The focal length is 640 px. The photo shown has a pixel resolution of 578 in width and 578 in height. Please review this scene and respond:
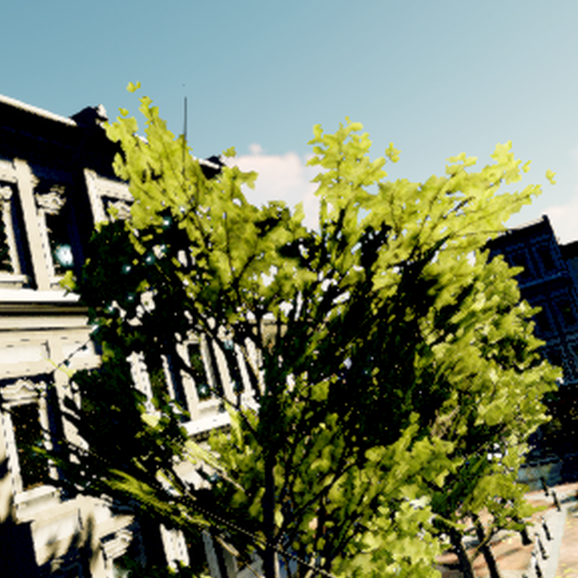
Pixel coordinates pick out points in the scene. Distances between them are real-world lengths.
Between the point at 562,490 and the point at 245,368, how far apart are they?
2139 centimetres

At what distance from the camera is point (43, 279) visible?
1206 cm

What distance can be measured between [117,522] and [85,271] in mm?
5479

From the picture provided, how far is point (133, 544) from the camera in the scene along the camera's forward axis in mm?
12319

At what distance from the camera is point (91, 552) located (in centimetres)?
1123

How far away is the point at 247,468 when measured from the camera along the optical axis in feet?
35.6

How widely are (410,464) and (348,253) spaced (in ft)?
12.3

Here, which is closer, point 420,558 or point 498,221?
point 498,221

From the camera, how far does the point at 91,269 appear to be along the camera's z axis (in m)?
8.81

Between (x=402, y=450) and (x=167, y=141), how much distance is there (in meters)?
5.60

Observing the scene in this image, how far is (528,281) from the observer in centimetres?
4386

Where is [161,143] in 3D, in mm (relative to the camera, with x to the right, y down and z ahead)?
(-1656, -1904, 8162)

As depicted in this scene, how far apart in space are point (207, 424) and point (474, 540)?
17135 mm

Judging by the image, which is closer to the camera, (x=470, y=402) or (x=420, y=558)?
(x=420, y=558)

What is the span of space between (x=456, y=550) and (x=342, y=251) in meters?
11.8

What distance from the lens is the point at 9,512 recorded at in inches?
396

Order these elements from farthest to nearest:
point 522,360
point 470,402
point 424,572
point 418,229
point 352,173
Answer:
point 522,360 → point 470,402 → point 424,572 → point 418,229 → point 352,173

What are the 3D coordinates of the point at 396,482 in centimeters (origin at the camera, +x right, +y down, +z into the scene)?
(156, 280, 964)

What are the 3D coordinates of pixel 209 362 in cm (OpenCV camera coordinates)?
(-199, 176, 1602)

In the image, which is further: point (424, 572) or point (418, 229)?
point (424, 572)

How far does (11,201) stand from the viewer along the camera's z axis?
12181mm

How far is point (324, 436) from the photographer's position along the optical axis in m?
10.7

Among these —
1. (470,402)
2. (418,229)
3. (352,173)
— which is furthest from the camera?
(470,402)
